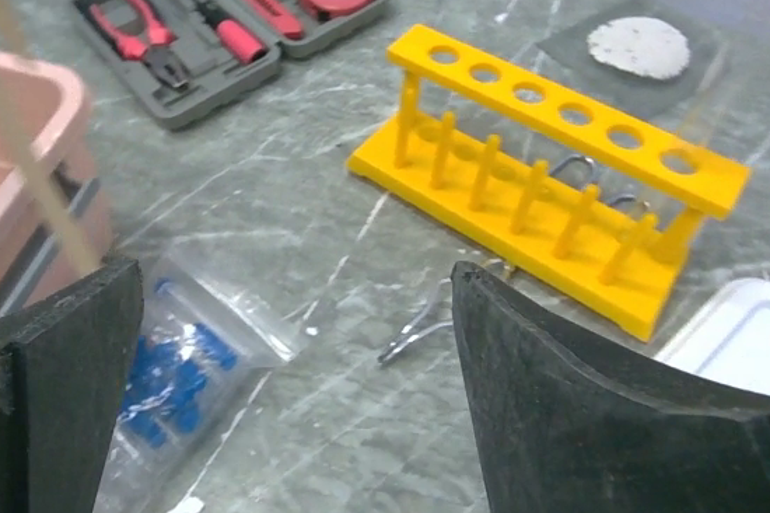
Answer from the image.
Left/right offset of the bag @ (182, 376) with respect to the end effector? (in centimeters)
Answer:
left 7.3
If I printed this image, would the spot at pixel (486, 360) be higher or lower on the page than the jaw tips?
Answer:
lower
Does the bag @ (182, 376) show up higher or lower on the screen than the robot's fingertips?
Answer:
lower
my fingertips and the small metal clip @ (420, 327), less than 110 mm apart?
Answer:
no
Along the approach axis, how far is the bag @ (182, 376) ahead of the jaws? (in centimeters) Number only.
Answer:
6.7
